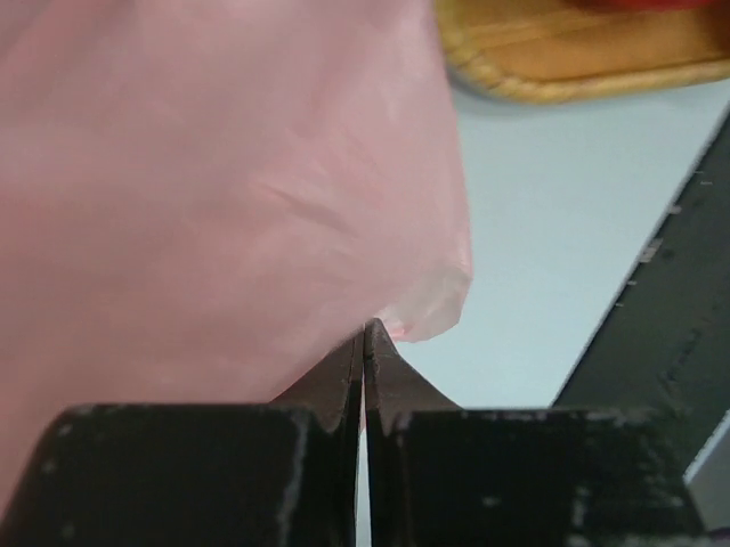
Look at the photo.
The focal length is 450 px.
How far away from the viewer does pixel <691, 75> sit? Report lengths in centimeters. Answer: 19.8 centimeters
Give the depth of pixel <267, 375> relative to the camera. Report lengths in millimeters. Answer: 216 millimeters
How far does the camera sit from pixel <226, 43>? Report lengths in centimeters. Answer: 17.9 centimeters
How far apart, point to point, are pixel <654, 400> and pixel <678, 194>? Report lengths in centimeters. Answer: 12.7 centimeters
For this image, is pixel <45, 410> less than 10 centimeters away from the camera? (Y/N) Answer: N
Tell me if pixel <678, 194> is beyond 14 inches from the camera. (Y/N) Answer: N
